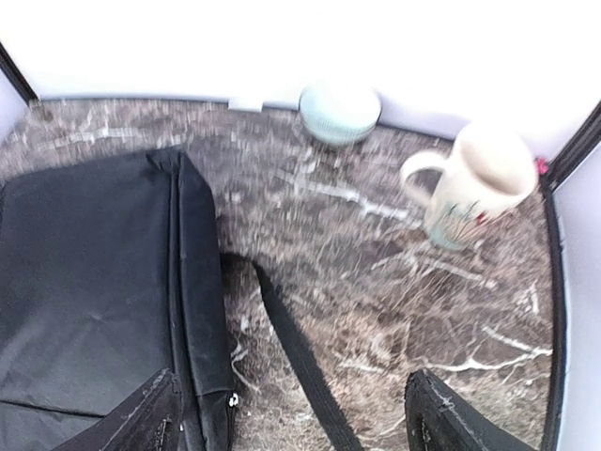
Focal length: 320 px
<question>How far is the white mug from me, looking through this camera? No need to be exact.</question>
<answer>Roughly 258 millimeters.</answer>
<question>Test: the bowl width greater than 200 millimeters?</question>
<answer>No.</answer>
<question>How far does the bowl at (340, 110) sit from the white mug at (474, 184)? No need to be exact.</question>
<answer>Roughly 232 millimeters.</answer>
